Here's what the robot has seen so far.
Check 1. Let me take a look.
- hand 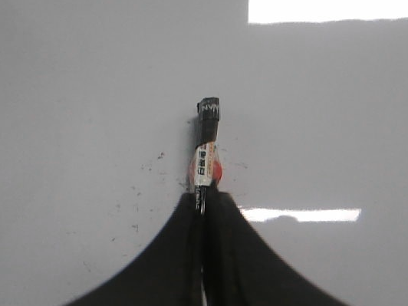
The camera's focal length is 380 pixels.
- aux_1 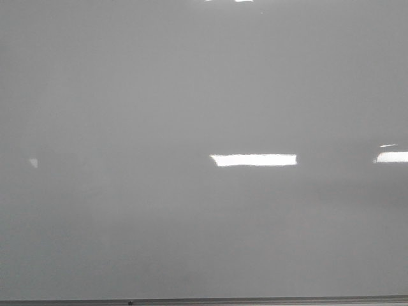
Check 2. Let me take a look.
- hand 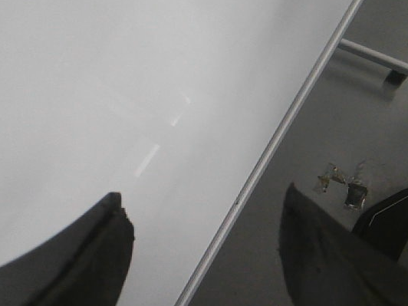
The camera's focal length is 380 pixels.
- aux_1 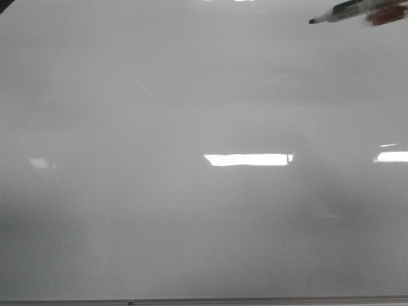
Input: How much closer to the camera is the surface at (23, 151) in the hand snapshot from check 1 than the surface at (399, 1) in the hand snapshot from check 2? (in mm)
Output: 793 mm
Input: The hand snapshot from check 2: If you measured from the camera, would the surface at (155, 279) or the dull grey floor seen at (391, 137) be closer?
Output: the surface at (155, 279)
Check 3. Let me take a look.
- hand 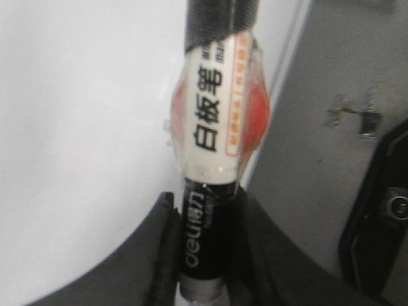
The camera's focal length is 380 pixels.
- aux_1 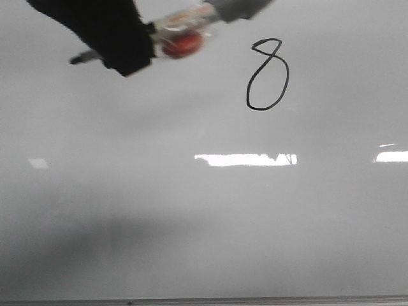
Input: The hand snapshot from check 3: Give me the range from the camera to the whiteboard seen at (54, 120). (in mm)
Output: 257 mm
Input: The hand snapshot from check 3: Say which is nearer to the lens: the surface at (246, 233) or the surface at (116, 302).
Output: the surface at (116, 302)
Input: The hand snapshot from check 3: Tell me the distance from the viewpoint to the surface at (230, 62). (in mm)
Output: 90 mm
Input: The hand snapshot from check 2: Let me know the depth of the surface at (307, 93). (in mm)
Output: 458 mm
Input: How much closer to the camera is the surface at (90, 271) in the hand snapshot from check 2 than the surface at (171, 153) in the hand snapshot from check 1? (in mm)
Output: 258 mm
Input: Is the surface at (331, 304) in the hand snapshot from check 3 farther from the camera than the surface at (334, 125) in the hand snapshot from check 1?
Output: no
